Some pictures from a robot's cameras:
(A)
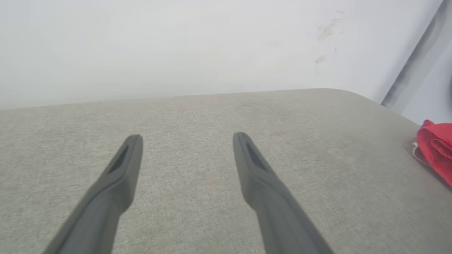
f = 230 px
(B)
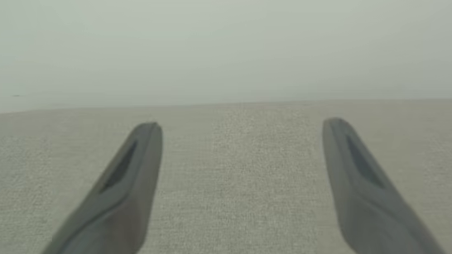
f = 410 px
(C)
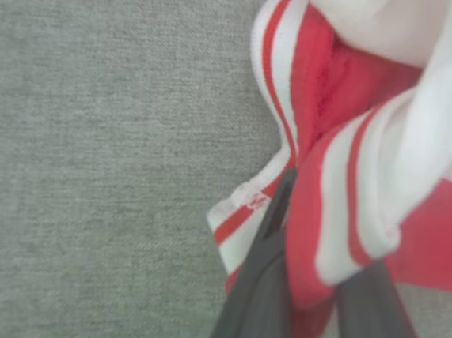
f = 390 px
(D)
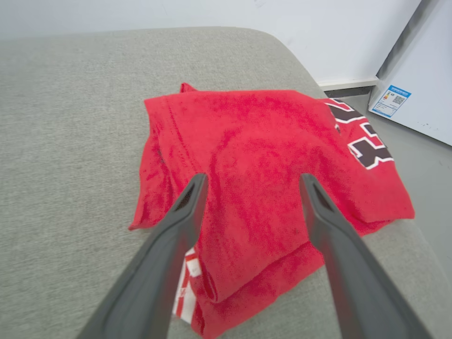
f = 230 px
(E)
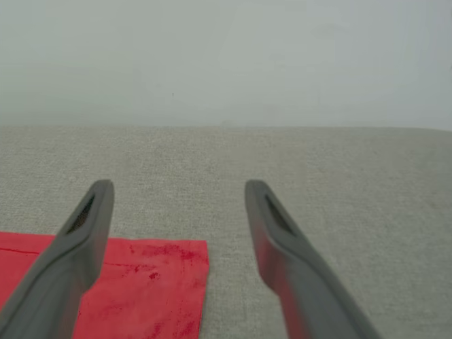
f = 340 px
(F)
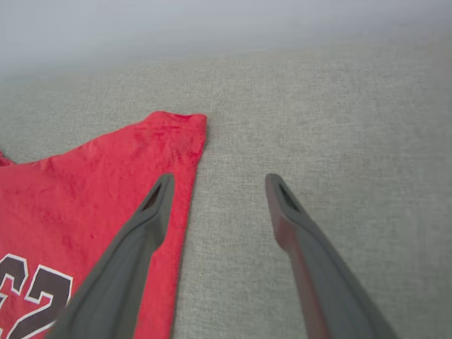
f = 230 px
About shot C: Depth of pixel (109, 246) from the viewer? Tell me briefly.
Maybe 13.5 cm.

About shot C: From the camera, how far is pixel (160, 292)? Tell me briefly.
Pixel (160, 292) sits about 13.2 cm away.

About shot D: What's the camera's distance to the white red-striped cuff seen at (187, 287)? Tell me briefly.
Its depth is about 14.7 cm.

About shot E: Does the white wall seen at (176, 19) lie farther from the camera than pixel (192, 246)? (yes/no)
yes

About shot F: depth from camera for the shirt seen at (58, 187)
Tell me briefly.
It's about 21.7 cm away.

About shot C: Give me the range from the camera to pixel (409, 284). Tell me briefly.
13.0 cm, roughly.

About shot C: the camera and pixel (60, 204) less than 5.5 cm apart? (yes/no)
no

